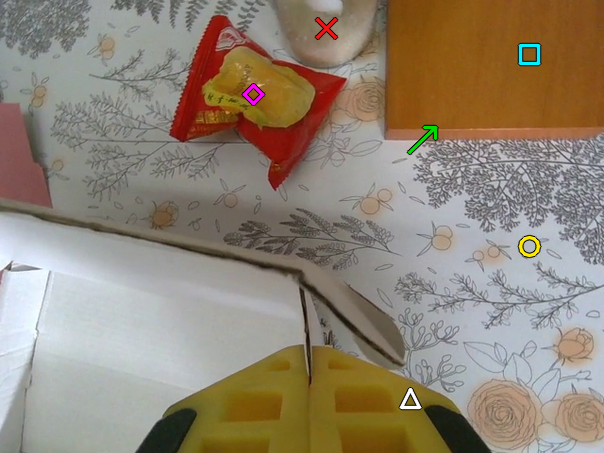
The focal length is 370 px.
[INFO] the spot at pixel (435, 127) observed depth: 21.0 centimetres.
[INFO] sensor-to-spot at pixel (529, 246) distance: 21.4 centimetres.
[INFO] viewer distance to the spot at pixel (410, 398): 6.6 centimetres.
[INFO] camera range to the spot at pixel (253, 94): 20.8 centimetres.
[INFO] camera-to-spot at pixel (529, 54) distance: 20.6 centimetres.
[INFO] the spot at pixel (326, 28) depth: 20.5 centimetres.
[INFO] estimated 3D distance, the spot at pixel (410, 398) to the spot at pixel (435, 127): 17.8 centimetres.
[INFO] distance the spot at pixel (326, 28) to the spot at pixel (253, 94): 5.5 centimetres.
